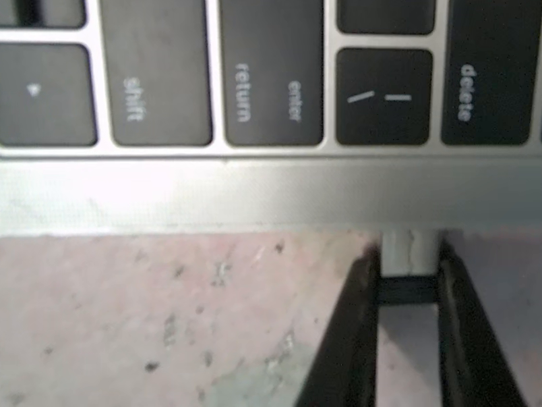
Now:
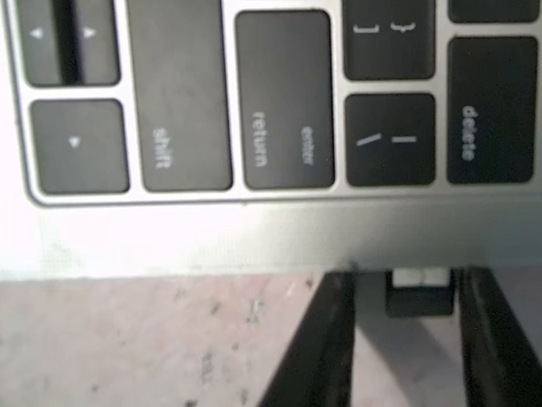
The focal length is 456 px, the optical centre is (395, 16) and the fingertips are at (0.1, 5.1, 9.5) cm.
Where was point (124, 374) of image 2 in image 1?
[80, 336]
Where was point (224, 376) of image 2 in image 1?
[188, 338]
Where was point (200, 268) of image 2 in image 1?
[176, 226]
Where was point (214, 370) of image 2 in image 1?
[176, 333]
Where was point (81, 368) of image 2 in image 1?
[33, 331]
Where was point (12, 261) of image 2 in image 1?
out of view
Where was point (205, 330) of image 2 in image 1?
[168, 293]
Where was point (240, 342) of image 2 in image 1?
[205, 305]
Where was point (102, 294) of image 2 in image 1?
[55, 255]
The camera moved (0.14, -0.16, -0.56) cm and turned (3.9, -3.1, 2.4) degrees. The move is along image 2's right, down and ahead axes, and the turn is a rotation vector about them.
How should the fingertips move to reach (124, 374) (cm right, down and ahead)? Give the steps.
Same point in image 1: (80, 336)
Lens distortion: small, but non-square pixels can throw off triangulation
Depth by eye ~ 9.9 cm
Right of the camera ~ -5.9 cm
Down from the camera ~ 7.3 cm
Offset = (right, down, depth) - fingertips = (-5.9, 7.3, 9.9) - (0.1, 5.1, 9.5) = (-6.0, 2.2, 0.4) cm
If I closed now, would that point be between the fingertips? no
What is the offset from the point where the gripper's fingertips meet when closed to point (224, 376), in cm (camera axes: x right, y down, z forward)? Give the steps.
Same point in image 1: (188, 338)
Lens distortion: small, but non-square pixels can throw off triangulation
Depth by eye ~ 10.0 cm
Right of the camera ~ -3.8 cm
Down from the camera ~ 7.4 cm
Offset = (right, down, depth) - fingertips = (-3.8, 7.4, 10.0) - (0.1, 5.1, 9.5) = (-3.9, 2.3, 0.5) cm
If I closed now, would that point be between the fingertips? no
